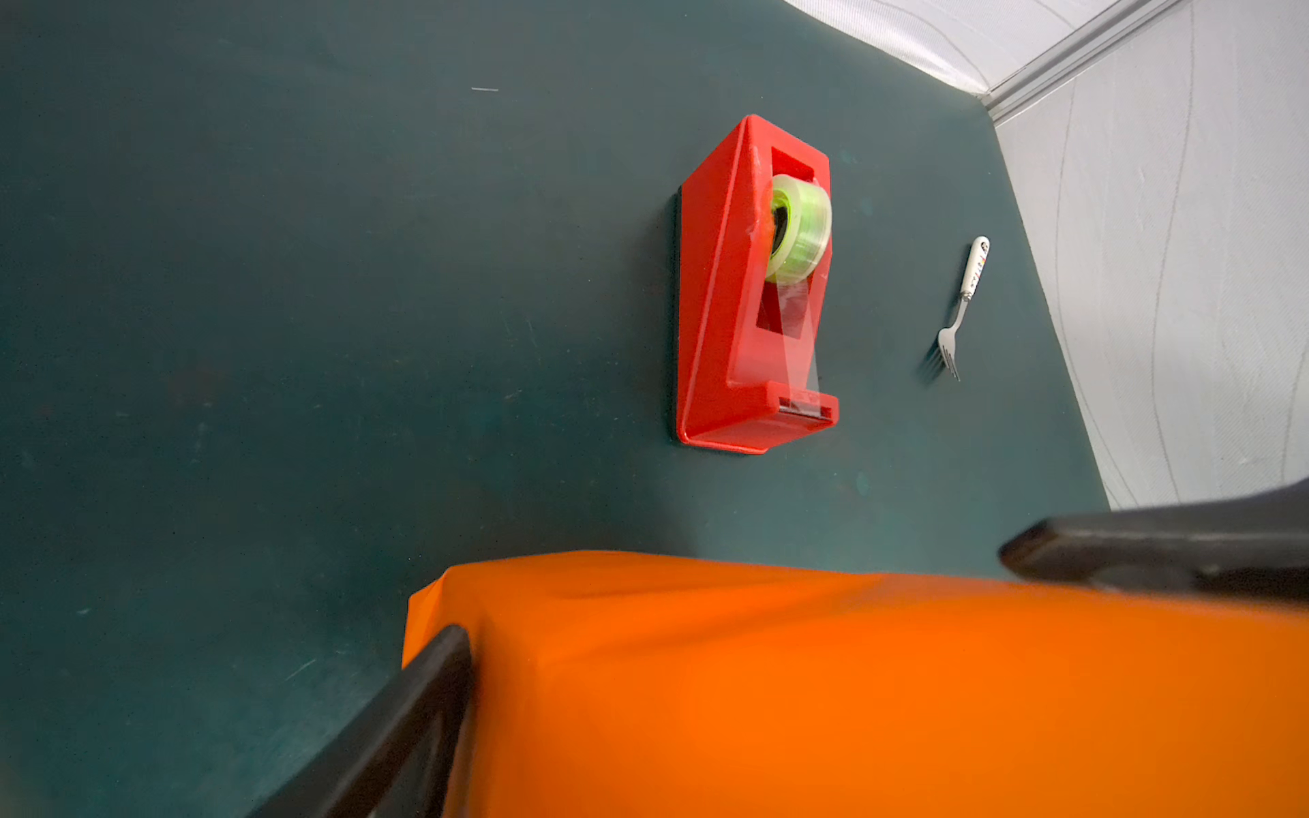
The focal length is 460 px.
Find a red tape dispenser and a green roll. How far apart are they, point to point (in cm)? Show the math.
Red tape dispenser: at (757, 197), depth ≈ 21.9 cm
Green roll: at (802, 206), depth ≈ 20.9 cm
Difference across the image ≈ 2.0 cm
Depth difference = 21.9 - 20.9 = 1.0 cm
Total distance = √(difference across the image² + depth difference²) = √(2.0² + 1.0²) = 2.2 cm
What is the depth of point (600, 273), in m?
0.245
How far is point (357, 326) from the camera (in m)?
0.186
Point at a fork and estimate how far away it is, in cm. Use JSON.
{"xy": [975, 265], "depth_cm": 43.4}
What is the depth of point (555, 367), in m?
0.223
